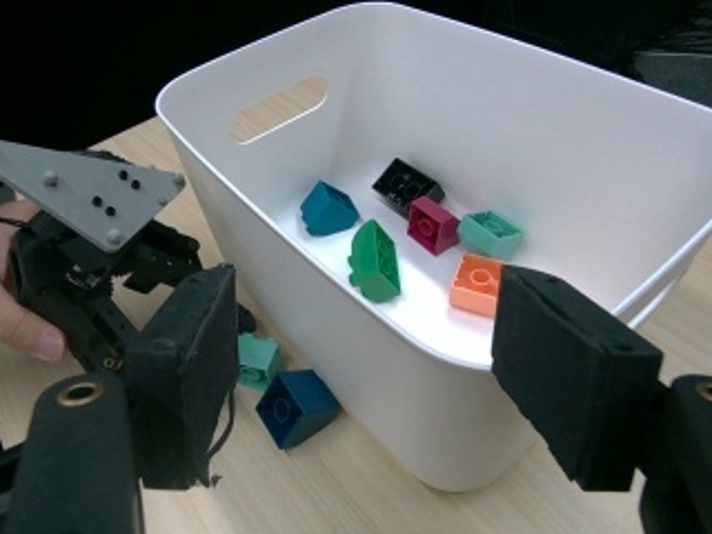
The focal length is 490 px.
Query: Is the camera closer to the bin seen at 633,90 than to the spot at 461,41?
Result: yes
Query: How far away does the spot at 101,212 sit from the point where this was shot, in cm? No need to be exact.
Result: The depth is 22 cm.
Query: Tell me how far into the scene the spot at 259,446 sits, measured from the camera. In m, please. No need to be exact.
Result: Its depth is about 0.28 m.
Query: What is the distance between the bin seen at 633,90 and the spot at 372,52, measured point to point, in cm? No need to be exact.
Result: ~18 cm
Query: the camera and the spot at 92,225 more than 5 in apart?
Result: yes
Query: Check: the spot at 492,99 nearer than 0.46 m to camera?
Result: yes
